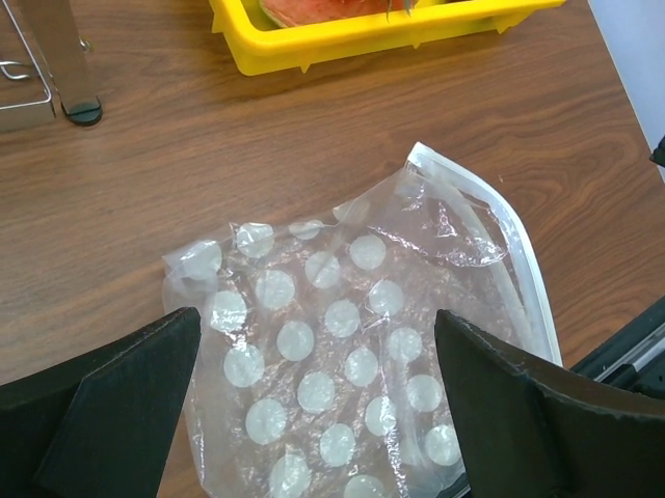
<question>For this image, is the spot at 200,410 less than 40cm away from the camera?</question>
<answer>yes</answer>
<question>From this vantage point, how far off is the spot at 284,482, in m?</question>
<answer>It's 0.281m away.</answer>
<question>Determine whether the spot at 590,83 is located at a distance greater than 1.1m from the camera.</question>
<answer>no</answer>
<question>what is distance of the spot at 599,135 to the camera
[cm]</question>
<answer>That's 49.6cm.</answer>
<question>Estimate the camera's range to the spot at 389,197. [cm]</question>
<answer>35.7cm, roughly.</answer>
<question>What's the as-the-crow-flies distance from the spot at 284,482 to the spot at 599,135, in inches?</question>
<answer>Approximately 20.4in.</answer>
